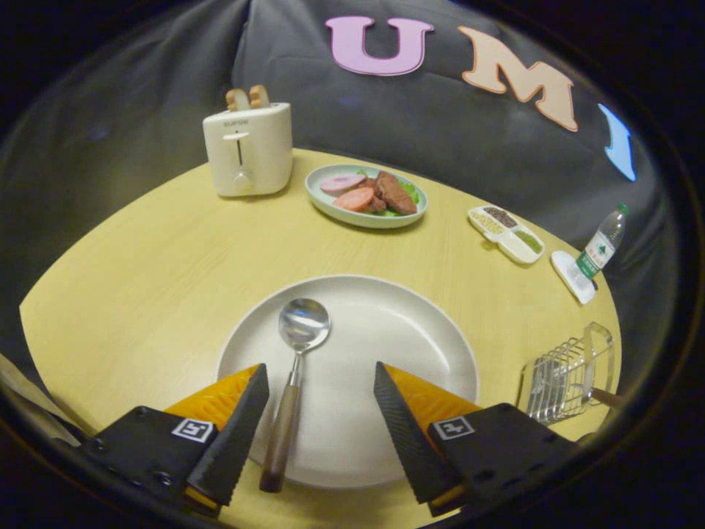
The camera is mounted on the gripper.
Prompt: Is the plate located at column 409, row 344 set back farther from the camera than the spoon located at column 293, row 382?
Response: Yep.

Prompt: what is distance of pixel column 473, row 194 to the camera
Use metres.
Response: 0.591 metres.

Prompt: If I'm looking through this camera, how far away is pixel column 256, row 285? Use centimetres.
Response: 24.2 centimetres.

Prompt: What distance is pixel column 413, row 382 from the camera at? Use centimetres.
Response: 11.9 centimetres.

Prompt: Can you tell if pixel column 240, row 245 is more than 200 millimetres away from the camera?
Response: Yep.

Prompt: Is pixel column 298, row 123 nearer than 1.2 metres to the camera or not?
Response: Yep.

